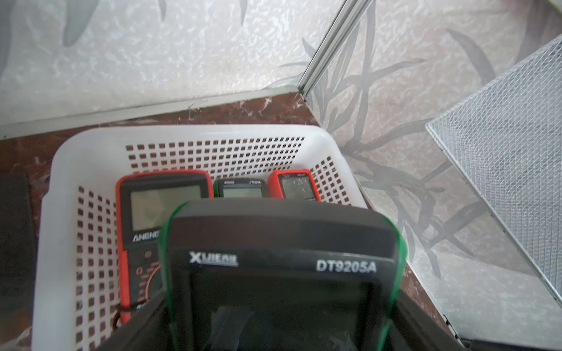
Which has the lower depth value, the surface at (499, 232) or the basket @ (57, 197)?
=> The basket @ (57, 197), it seems.
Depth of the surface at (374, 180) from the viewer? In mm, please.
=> About 528 mm from the camera.
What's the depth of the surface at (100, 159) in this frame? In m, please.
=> About 0.204 m.
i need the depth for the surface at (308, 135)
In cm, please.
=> Its depth is about 33.8 cm.
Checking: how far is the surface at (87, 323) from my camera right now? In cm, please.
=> 15.5 cm from the camera.
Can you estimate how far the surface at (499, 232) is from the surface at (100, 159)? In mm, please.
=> Roughly 633 mm.
